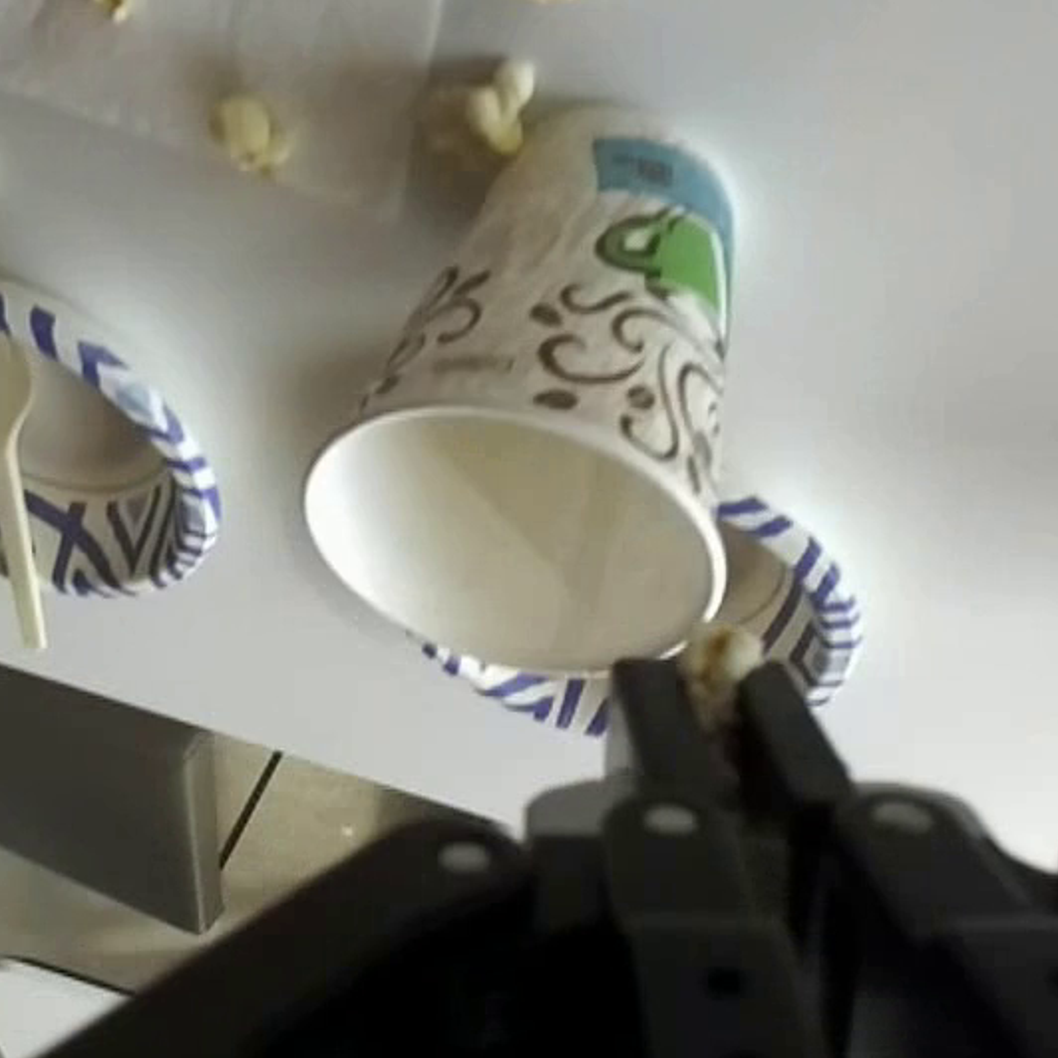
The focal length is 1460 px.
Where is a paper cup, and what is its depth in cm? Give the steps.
Pixel: (514, 494)
Edge pixels: (442, 646), (729, 206)
Apparent size = sqrt((729 - 442)**2 + (646 - 206)**2) = 525 px
Real size ~ 12.2 cm
Distance = focal length * real size / apparent size = 1460 * 12.2 / 525 = 33.9 cm
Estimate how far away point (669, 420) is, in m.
0.283
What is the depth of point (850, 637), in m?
0.421
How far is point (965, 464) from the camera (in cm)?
40.2
